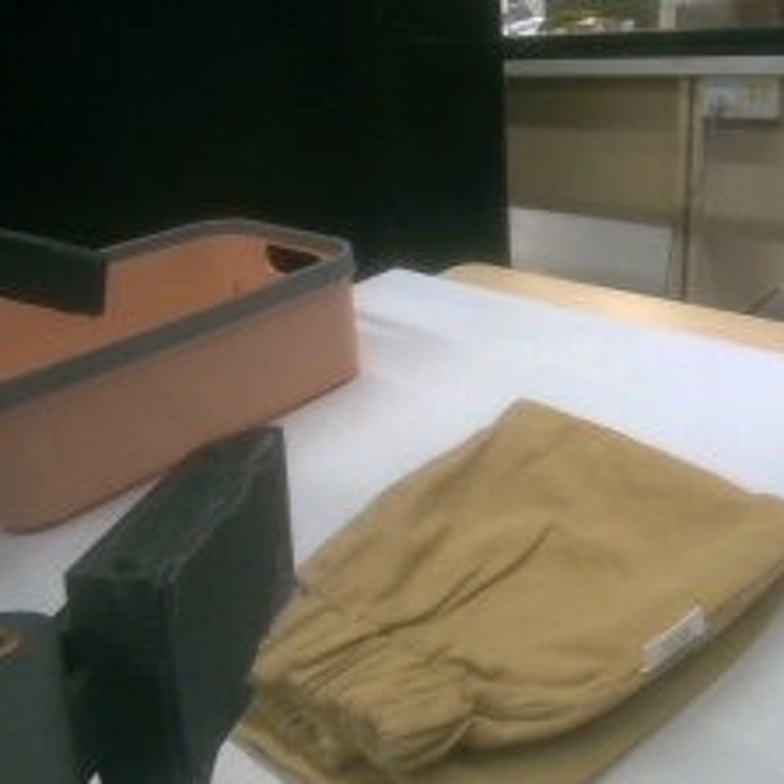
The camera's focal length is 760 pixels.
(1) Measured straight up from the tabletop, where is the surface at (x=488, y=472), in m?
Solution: 0.021
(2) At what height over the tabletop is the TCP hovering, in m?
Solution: 0.166
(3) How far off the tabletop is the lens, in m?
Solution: 0.227
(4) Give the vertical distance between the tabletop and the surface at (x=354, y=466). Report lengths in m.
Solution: 0.000
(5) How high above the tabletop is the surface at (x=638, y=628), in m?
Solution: 0.024
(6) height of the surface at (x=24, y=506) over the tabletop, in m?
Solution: 0.016
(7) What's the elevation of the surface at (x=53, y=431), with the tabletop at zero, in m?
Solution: 0.053
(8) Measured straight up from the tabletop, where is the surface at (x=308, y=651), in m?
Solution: 0.034
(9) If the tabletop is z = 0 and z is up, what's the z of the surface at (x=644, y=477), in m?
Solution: 0.020
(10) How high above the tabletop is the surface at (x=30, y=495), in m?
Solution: 0.022
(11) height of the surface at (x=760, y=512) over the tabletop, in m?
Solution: 0.024
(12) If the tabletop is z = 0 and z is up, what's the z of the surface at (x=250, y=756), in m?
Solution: 0.000
